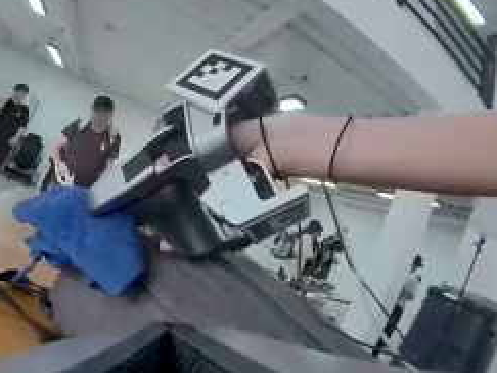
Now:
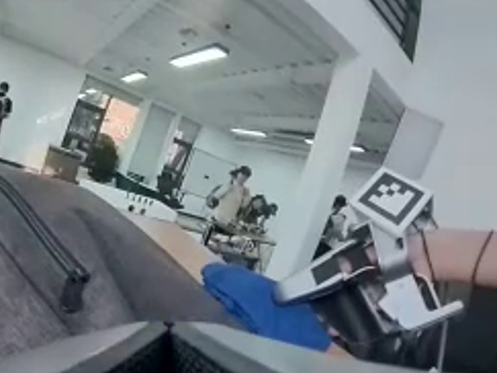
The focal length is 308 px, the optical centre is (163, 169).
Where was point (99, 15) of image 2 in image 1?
[177, 63]
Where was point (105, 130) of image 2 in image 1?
hidden
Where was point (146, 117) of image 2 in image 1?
hidden
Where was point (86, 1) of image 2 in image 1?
[166, 50]
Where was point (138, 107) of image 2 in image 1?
hidden
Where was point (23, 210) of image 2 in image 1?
[254, 287]
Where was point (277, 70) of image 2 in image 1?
hidden
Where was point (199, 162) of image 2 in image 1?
hidden
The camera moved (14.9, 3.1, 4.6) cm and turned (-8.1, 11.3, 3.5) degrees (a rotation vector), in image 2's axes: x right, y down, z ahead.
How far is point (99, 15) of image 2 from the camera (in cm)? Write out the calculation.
In image 1: (177, 63)
Lens distortion: too large to triangulate
Depth by eye ≈ 382.5 cm
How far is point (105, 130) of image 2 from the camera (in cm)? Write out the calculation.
In image 1: hidden, so can't triangulate
Depth by eye ≈ 487.3 cm
